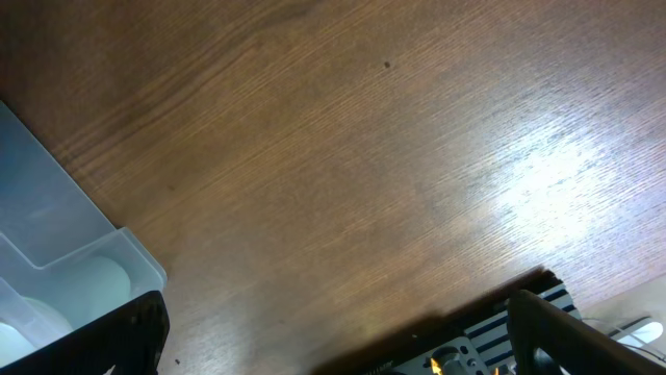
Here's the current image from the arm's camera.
Query: Report the depth value at the spot at (x=582, y=274).
Result: 327 millimeters
Query: What's the depth to the spot at (x=250, y=327)?
Result: 359 millimeters
Query: Give me the depth of the spot at (x=428, y=211).
Result: 314 millimeters
